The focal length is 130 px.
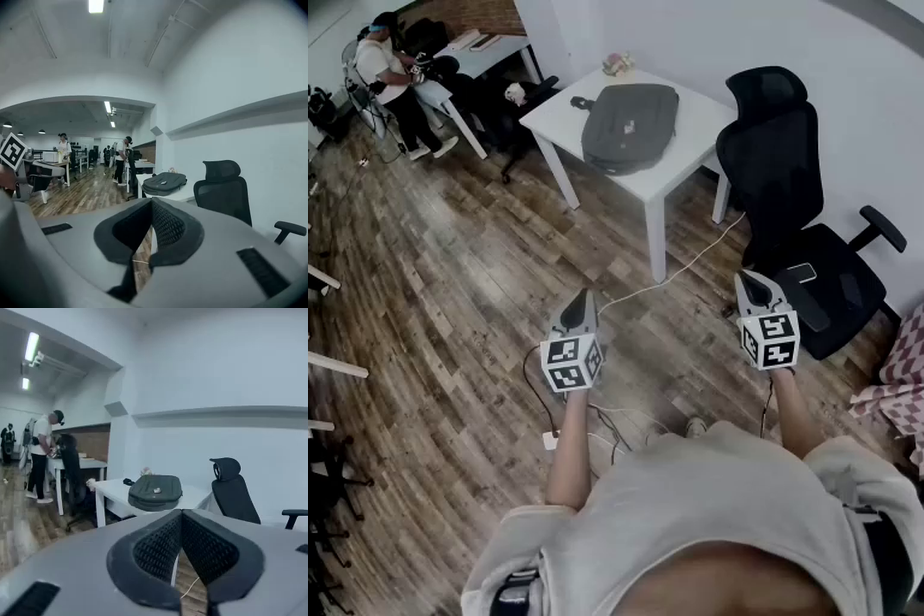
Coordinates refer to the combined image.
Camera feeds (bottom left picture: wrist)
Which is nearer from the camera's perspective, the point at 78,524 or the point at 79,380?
the point at 78,524

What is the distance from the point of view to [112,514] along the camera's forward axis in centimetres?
196.5

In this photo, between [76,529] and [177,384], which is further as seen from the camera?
[76,529]

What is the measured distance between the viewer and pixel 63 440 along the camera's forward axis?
1.309 metres

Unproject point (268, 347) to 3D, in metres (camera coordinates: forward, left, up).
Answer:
(0.585, -0.956, 0.996)

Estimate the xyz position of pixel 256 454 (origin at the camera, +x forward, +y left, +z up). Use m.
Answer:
(0.890, -0.864, 0.047)

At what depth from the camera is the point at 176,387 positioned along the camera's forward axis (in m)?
1.194

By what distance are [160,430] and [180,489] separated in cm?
90.9

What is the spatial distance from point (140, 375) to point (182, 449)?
1141 millimetres

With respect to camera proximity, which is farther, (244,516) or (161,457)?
(161,457)

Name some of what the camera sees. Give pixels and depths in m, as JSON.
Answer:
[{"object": "bag", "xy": [154, 491], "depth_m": 0.847}]

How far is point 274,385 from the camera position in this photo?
2.069 ft

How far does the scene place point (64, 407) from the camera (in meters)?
3.743

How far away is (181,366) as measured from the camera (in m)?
1.142

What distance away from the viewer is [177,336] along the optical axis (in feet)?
3.787

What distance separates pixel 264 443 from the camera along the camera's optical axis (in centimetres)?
84.1

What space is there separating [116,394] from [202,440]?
1.206 m

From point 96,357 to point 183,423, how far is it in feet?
4.524
